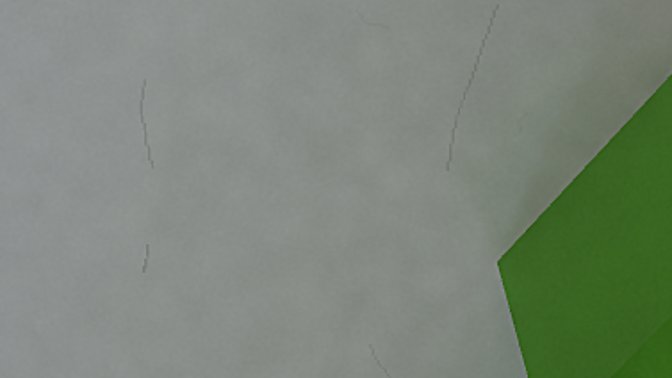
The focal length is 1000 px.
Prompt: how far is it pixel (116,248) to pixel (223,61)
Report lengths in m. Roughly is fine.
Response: About 0.04 metres

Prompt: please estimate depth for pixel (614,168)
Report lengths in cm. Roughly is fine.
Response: About 17 centimetres

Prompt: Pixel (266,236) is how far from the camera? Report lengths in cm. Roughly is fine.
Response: About 20 centimetres

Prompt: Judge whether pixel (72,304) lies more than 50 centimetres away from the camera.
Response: No

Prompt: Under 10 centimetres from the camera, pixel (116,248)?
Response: No

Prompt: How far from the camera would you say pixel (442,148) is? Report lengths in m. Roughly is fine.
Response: About 0.19 metres

